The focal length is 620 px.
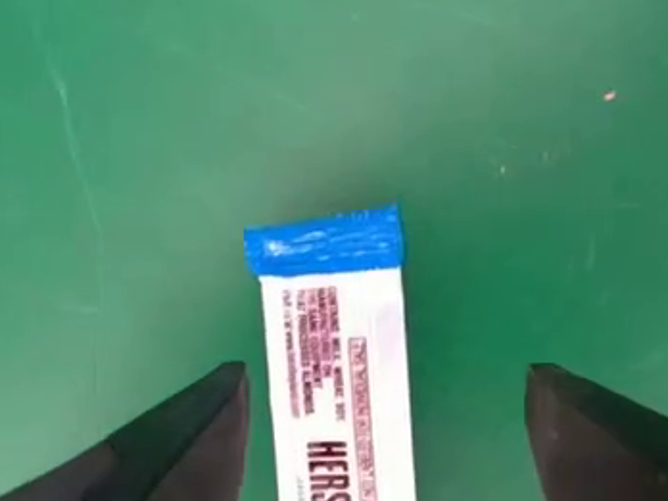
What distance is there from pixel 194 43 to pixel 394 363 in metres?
0.080

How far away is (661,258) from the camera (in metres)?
0.134

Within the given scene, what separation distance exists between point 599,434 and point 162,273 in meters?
0.095

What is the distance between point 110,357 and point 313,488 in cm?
5.5

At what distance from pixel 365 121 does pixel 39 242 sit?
7.8 centimetres

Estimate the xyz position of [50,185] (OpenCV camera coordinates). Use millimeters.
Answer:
(-64, -15, 138)

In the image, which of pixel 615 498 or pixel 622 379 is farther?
pixel 622 379

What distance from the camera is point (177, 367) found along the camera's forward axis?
5.45 inches

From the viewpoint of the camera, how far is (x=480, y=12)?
0.435ft

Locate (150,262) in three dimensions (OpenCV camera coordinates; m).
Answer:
(-0.041, 0.003, 0.137)

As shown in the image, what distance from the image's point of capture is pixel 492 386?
0.446 ft

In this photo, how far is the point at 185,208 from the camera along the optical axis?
0.137 m

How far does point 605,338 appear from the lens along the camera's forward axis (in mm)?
135

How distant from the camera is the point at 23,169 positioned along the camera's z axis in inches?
5.42

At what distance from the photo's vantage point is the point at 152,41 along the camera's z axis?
0.135 meters

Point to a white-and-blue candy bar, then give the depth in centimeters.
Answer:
(338, 415), 12.5 centimeters

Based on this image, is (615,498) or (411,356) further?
(411,356)
